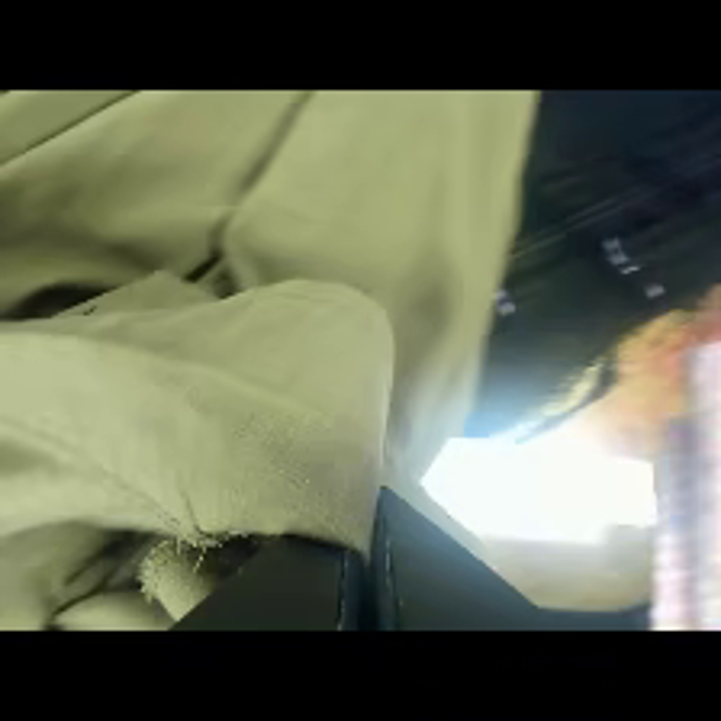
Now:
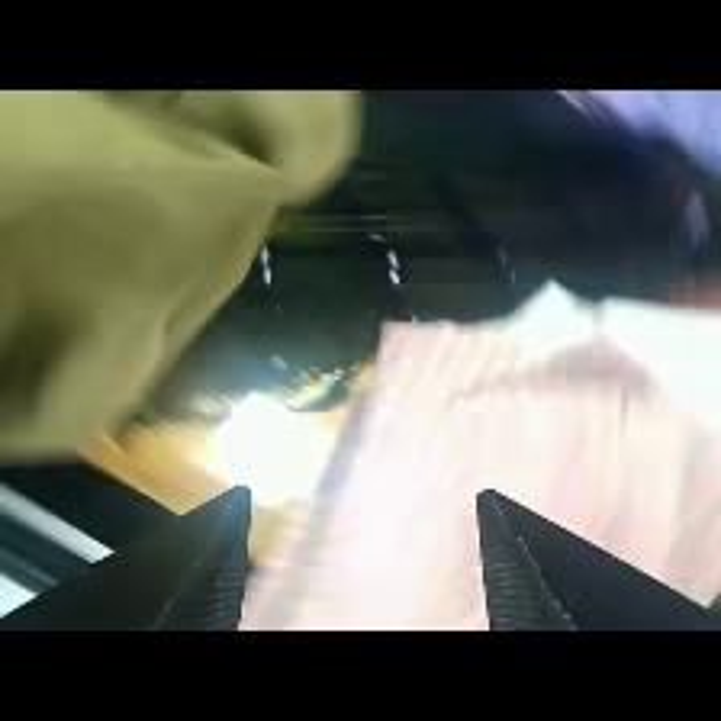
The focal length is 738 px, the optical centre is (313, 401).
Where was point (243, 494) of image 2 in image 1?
on the gripper
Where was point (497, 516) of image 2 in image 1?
on the gripper
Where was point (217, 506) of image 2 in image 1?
on the gripper
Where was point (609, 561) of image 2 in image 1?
on the gripper
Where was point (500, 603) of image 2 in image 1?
on the gripper
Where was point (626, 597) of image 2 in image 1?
on the gripper
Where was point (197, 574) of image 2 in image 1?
on the gripper
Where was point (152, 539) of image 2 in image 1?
on the gripper
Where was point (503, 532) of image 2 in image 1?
on the gripper
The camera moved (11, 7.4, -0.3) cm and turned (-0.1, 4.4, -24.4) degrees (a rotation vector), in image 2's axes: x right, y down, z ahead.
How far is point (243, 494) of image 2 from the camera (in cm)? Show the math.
Same point in image 1: it moves with the camera, so can't triangulate
Depth ~ 16.2 cm
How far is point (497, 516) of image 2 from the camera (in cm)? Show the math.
Same point in image 1: it moves with the camera, so can't triangulate
Depth ~ 14.7 cm
